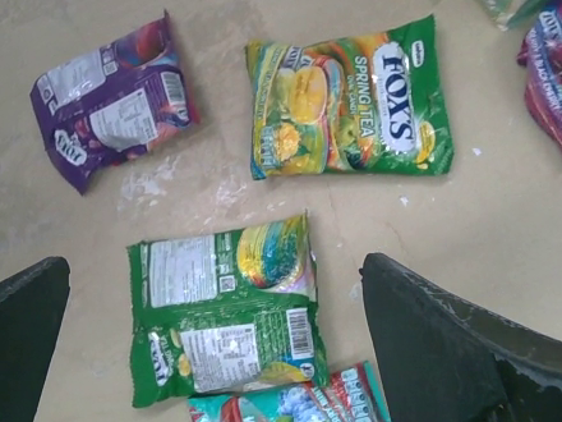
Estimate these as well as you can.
> How much reach is still needed along the approach axis to get level with the green packet at 225,301?
A. 11.1 cm B. 6.0 cm
A. 11.1 cm
> If I wanted my jaws lined up with the purple packet at 109,105, how far would I slide sideways?
A. left: 11.2 cm B. right: 11.2 cm
A. left: 11.2 cm
> By how much should the gripper move forward to bring its tips level with the purple packet at 109,105?
A. 28.0 cm B. 15.5 cm C. 8.5 cm
A. 28.0 cm
